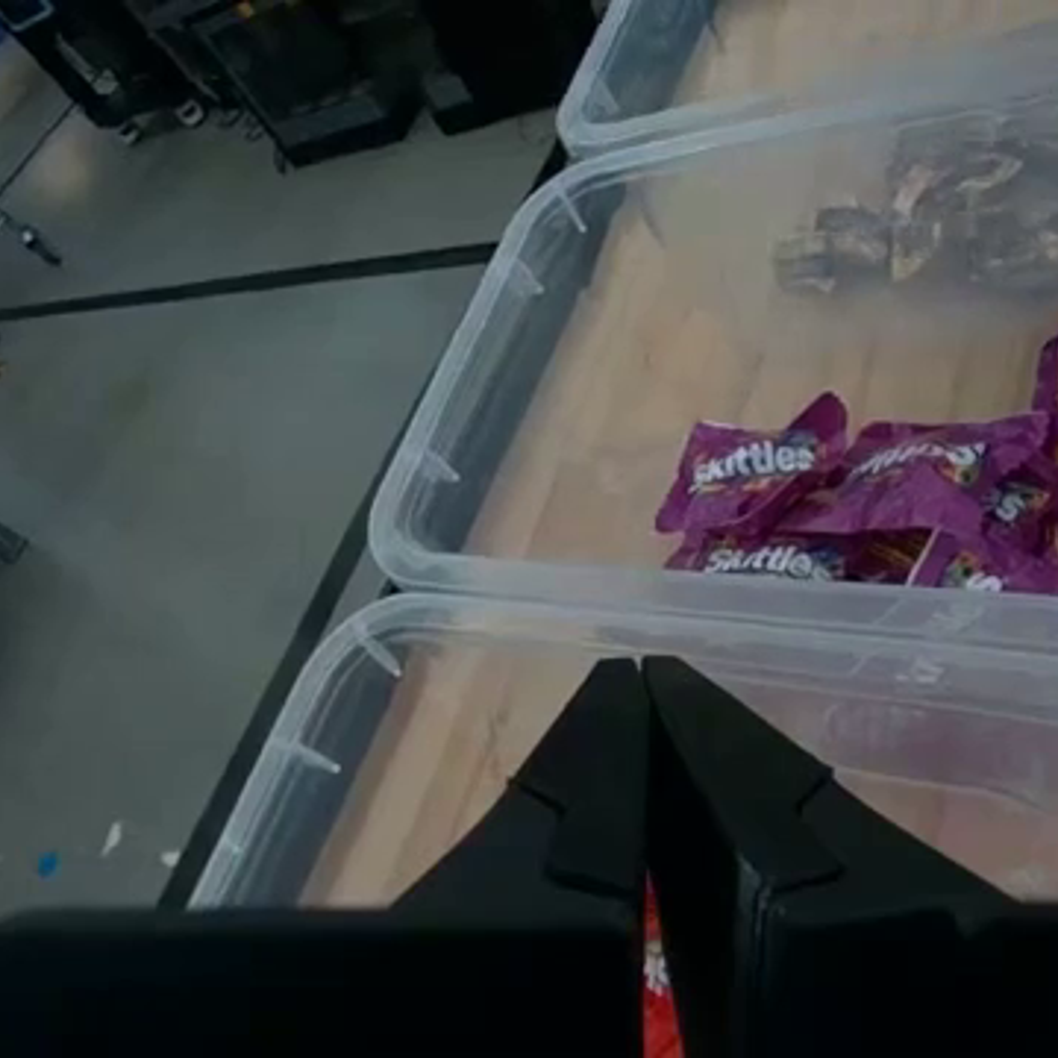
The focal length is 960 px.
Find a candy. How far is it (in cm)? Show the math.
Location: (750, 471)
Endpoints: (672, 491), (841, 452)
Size in pixels = √((841 - 672)² + (491 - 452)²) = 173 px
True size ≈ 7.1 cm
Depth = focal length × true size / size in pixels = 960 × 7.1 / 173 = 39.4 cm
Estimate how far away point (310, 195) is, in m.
2.851
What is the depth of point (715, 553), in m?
0.394
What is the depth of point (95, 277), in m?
3.277
